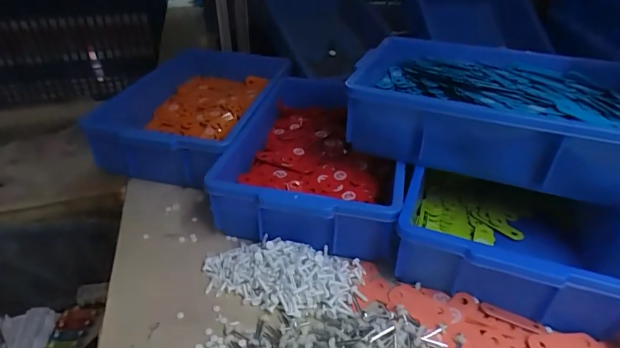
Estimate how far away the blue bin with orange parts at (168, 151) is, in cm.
69.8
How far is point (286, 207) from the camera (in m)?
0.57
